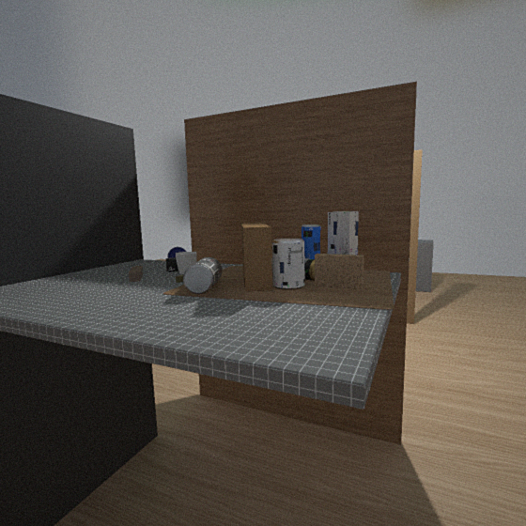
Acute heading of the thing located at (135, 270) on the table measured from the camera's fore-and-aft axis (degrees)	16
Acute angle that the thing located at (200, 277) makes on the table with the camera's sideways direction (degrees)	87
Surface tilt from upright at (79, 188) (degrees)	0
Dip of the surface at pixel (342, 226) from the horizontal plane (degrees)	90
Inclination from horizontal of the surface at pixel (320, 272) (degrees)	90
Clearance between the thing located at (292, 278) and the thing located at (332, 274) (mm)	24
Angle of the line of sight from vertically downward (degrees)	81
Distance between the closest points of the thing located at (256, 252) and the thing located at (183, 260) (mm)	136
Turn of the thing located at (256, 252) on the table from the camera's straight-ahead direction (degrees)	4
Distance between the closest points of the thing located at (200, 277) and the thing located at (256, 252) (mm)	54
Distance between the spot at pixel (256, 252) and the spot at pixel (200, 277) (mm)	134
